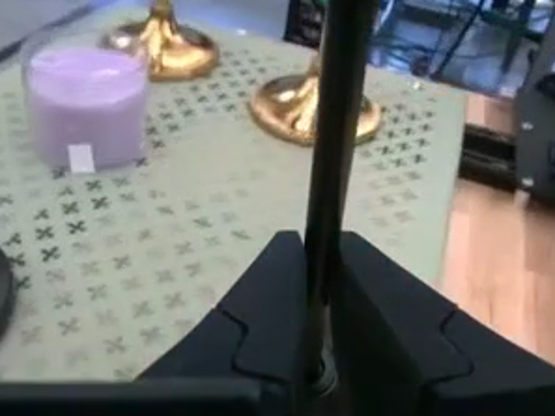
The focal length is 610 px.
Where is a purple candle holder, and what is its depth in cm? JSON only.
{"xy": [86, 107], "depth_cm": 23.9}
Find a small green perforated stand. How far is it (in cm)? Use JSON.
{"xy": [223, 191], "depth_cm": 25.7}
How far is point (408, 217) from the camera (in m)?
0.252
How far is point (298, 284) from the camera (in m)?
0.083
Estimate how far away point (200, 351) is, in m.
0.064
